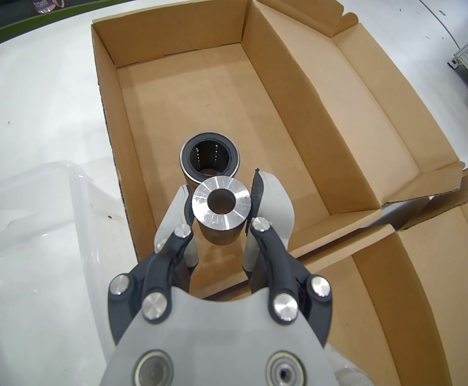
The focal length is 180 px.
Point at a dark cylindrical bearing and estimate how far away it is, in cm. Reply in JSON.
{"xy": [208, 154], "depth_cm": 17.0}
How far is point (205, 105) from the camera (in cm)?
24.2
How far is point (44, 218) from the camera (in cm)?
16.4
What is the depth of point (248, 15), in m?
0.238
